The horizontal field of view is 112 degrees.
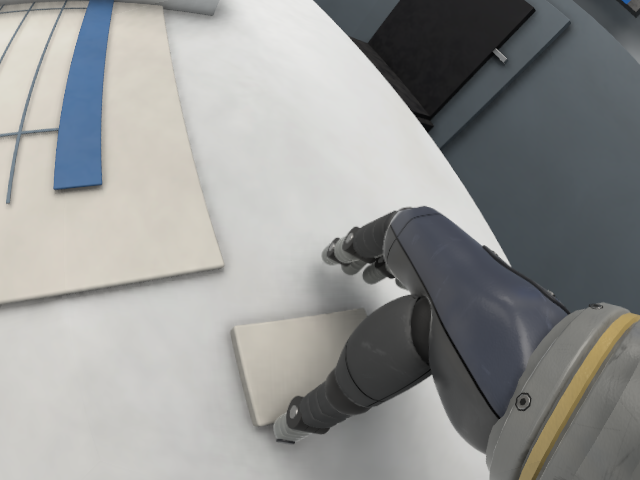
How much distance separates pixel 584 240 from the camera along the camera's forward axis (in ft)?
2.68

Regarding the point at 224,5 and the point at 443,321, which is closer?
the point at 443,321

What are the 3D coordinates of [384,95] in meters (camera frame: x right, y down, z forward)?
(0.110, -0.246, 0.511)

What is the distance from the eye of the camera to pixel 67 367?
12.6 centimetres

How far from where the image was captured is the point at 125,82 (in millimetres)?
235

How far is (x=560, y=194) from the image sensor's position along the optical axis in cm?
86.8

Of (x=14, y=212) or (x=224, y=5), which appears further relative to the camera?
(x=224, y=5)

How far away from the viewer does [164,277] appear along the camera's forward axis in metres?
0.18

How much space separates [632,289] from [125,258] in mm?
1225

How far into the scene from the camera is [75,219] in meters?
0.16

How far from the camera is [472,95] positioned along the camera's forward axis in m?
1.03

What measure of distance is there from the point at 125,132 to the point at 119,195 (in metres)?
0.06

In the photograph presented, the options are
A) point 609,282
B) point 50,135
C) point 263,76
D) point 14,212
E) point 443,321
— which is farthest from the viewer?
point 609,282

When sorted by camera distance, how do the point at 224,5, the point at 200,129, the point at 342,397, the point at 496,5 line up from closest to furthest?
the point at 342,397 → the point at 200,129 → the point at 224,5 → the point at 496,5

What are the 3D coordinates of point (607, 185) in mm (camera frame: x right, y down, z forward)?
(899, -171, 731)

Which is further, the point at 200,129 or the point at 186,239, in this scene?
the point at 200,129

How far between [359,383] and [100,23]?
0.42 meters

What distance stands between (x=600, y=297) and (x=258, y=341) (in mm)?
1133

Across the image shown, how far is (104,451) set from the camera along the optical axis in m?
0.12

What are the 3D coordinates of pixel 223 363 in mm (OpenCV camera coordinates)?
(-56, 72, 175)

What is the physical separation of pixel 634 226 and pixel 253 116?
1099 millimetres

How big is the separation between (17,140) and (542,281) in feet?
4.23

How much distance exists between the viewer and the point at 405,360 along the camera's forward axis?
92 millimetres
